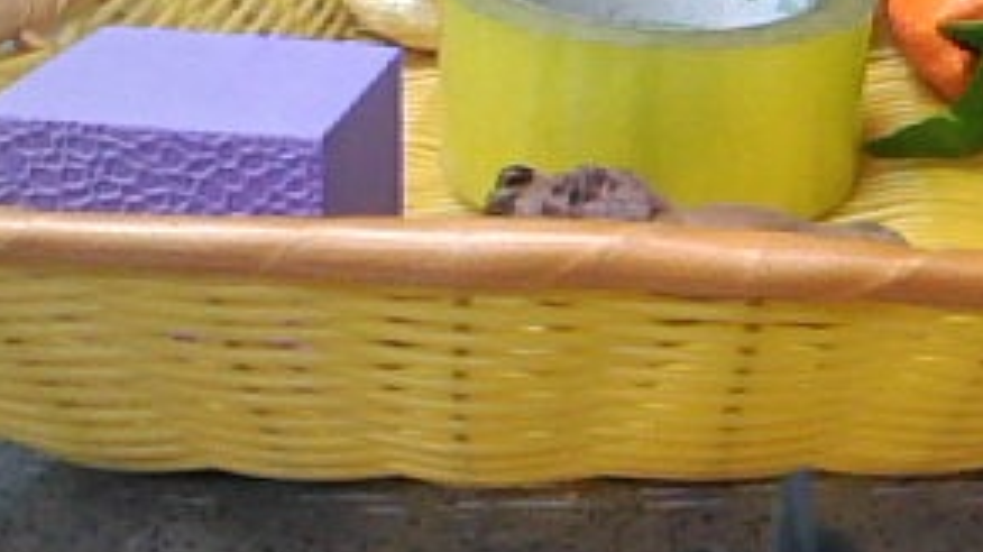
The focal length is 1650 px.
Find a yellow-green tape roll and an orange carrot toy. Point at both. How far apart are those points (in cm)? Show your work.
Yellow-green tape roll: at (651, 69), depth ≈ 37.5 cm
Orange carrot toy: at (964, 8), depth ≈ 46.2 cm
Difference in the image plane ≈ 8.7 cm
Depth difference = 46.2 - 37.5 = 8.7 cm
Straight-line distance = √(difference in the image plane² + depth difference²) = √(8.7² + 8.7²) = 12.3 cm
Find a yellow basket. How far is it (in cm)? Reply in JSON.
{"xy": [681, 351], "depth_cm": 26.4}
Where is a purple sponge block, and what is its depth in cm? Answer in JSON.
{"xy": [190, 116], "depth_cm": 28.7}
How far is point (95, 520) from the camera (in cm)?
30.1
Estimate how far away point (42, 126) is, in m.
0.281
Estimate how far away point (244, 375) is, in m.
0.269
